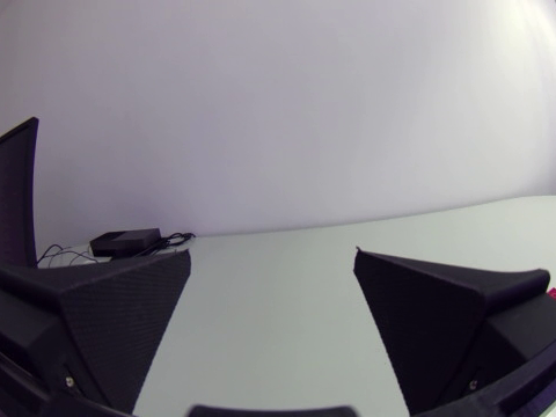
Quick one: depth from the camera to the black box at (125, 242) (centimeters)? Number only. 70.5
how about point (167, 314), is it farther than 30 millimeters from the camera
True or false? True.
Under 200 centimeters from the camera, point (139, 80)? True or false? True.
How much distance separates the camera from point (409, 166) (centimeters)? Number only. 71.9
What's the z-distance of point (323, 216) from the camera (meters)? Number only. 0.790
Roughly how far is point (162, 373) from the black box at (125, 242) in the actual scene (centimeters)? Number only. 54.8
